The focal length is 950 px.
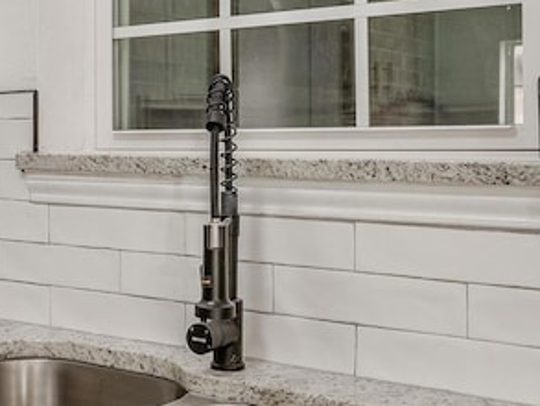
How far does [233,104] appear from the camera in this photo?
59.4 inches

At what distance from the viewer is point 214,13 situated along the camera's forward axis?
1.78 meters

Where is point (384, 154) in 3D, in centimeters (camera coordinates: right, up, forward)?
(19, 8, 158)

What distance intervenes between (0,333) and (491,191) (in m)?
0.96

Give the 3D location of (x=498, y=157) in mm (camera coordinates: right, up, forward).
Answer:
(344, 70, 1476)

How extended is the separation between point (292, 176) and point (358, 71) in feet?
0.78

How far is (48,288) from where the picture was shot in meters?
1.86

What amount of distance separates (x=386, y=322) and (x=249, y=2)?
2.12 feet

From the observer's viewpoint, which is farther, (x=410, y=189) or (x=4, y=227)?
(x=4, y=227)

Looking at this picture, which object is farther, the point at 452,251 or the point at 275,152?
the point at 275,152

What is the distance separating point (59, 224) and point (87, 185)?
115 millimetres

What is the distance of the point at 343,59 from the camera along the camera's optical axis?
5.40 ft

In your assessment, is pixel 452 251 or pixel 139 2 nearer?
pixel 452 251

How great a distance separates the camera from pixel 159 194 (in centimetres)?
169

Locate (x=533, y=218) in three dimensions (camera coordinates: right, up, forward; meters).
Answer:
(0.36, -0.02, 1.35)

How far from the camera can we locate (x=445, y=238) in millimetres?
1421

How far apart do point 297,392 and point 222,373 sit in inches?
5.8

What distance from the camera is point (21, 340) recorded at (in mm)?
1718

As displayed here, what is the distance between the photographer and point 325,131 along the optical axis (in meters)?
1.64

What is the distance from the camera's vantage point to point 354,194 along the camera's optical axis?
1487 mm

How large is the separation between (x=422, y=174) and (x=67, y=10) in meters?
0.85
